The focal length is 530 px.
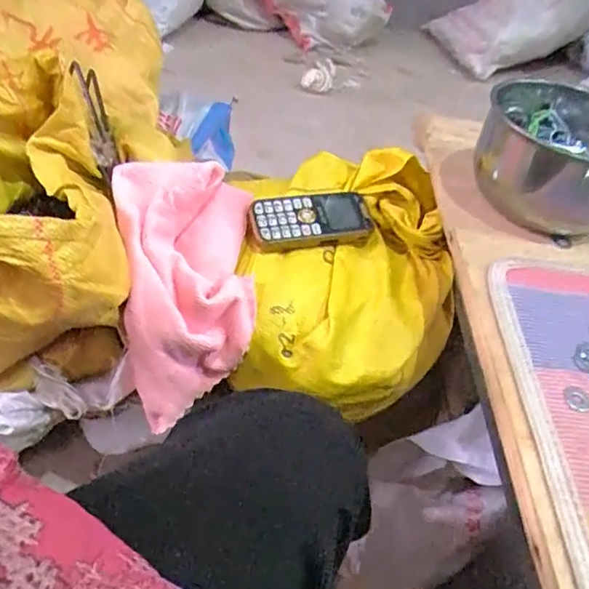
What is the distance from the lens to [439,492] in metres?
0.611

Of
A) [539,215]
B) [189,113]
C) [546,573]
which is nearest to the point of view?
[546,573]

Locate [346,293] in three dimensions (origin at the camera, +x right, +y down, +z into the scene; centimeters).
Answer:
(5.1, -0.1, 52.1)

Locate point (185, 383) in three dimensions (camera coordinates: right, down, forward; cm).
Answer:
(-10.5, 8.6, 51.6)

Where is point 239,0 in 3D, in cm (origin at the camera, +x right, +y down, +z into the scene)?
(-18.0, -96.3, 175.2)

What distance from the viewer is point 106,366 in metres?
0.570

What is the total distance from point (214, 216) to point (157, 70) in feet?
0.752

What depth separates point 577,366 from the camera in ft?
1.310

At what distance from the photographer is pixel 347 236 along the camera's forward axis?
559mm

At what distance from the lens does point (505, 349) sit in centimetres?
40.3

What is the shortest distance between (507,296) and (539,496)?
172mm

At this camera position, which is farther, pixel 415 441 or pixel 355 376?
pixel 415 441

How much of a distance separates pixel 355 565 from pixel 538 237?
41.0 centimetres

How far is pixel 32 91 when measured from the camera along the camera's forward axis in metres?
0.501

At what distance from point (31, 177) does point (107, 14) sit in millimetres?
307

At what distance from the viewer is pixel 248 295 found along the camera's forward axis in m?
0.503

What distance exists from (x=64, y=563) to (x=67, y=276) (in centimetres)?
16.9

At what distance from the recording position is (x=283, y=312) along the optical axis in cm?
50.4

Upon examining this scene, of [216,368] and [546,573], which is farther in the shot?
[216,368]

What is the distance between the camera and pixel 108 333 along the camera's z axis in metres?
0.575

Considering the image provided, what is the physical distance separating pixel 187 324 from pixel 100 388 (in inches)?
6.02

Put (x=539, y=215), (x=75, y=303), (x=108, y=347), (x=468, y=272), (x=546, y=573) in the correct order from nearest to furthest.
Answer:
(x=546, y=573) < (x=75, y=303) < (x=468, y=272) < (x=539, y=215) < (x=108, y=347)

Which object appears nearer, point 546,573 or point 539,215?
point 546,573
